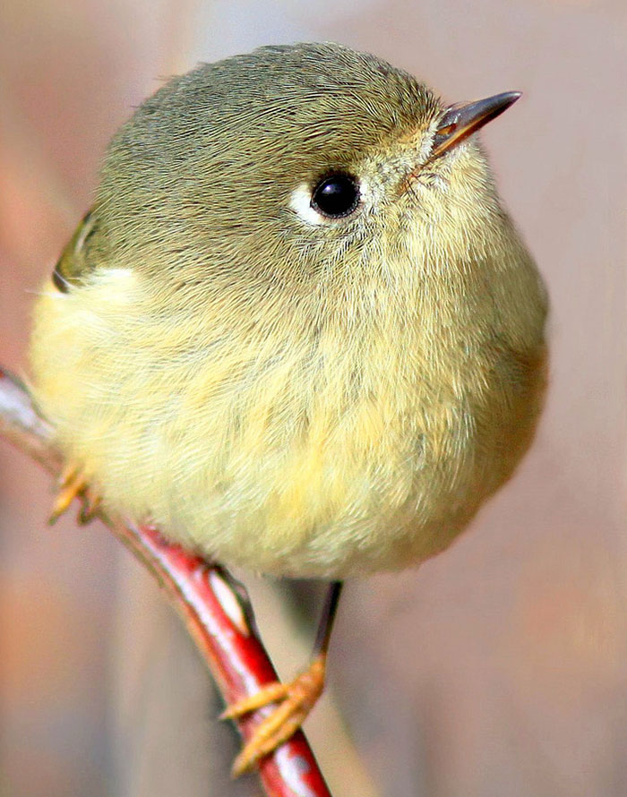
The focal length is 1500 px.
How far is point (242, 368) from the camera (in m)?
0.142
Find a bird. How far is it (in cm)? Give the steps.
Position in the image: (293, 327)
Edges: (250, 767), (314, 47)
Span in the image = √((314 − 250)² + (767 − 47)²) = 723 px
True span ≈ 6.9 cm
Depth = focal length × true span / span in the image = 1500 × 6.9 / 723 = 14.3 cm
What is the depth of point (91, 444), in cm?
15.3
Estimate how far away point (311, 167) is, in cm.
13.8
